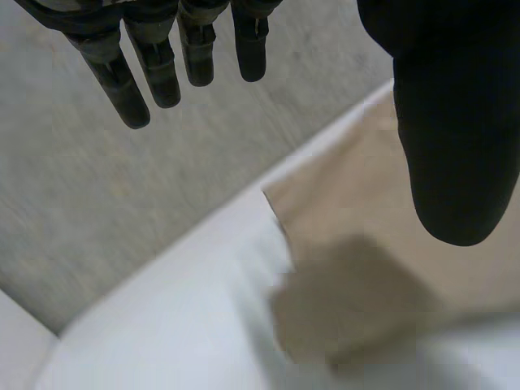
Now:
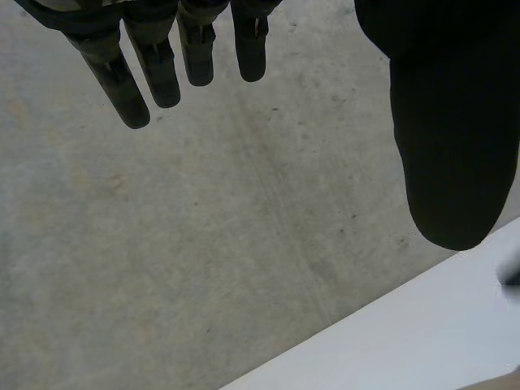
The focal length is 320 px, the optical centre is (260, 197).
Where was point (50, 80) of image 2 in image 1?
out of view
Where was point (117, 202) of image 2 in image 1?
[44, 53]
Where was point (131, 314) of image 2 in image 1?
[99, 169]
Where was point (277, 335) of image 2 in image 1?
[248, 168]
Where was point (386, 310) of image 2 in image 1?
[347, 123]
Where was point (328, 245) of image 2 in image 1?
[285, 71]
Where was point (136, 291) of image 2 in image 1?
[98, 146]
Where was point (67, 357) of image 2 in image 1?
[49, 219]
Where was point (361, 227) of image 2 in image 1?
[317, 47]
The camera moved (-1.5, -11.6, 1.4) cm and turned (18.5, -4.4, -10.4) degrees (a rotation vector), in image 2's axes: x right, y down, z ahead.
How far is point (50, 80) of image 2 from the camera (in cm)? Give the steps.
Same point in image 1: out of view, so can't triangulate
Depth by eye ≈ 55.5 cm
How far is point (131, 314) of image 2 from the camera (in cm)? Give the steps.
Same point in image 1: (99, 169)
Lens distortion: small
Corrected for the turn = (99, 169) rotated by (-18.5, 4.4, 10.4) degrees = (125, 246)
Shift in y = 246 - 314 = -68 px
Pixels from centre = 246 - 197 = 49 px
Depth = (focal length × move down - pixels from centre × move ahead) / shift = (320 × (-11.6) - 49 × 1.4) / (-68) = (-3712 - 68.6) / (-68) = -3780.6 / (-68) = 55.6 cm
